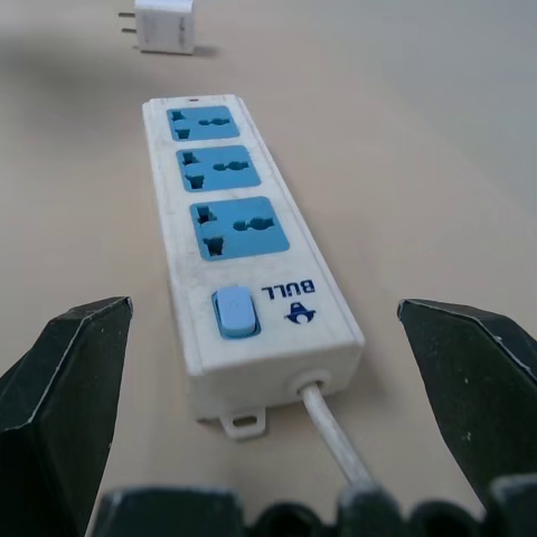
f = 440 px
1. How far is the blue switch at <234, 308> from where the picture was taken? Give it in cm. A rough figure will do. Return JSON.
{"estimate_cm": 13}
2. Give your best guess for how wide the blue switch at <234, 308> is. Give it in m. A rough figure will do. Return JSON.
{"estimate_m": 0.01}
